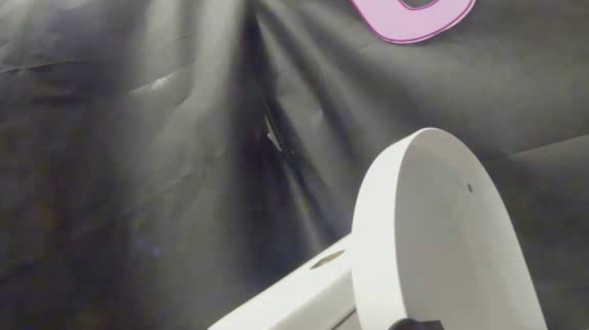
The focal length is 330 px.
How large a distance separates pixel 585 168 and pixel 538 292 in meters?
0.347

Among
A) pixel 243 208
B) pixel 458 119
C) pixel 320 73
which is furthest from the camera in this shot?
pixel 320 73

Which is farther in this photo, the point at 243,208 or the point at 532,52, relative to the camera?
the point at 243,208

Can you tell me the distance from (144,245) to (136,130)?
279 millimetres

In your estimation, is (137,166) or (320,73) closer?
(137,166)

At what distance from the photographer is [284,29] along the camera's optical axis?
84.3 cm

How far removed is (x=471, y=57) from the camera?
58.6 centimetres

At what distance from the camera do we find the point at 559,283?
50.3cm

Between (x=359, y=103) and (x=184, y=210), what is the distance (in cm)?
48.4

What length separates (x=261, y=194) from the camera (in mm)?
765

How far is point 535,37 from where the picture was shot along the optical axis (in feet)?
1.586

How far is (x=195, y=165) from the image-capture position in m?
0.712

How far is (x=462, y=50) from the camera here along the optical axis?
1.954ft

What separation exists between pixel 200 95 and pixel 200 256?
40.2cm

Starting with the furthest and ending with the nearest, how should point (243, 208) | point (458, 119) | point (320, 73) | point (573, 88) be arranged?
point (320, 73) > point (243, 208) > point (458, 119) > point (573, 88)

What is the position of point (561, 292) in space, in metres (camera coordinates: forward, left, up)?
(0.500, -0.564, -0.311)

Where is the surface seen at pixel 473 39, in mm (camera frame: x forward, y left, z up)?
(574, -334, 314)

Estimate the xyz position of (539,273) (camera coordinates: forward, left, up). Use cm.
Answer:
(53.9, -51.5, -26.1)

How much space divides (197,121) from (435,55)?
536 millimetres

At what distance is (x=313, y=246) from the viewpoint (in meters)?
0.802

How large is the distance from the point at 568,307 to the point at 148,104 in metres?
1.092

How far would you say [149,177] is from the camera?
68.1 centimetres
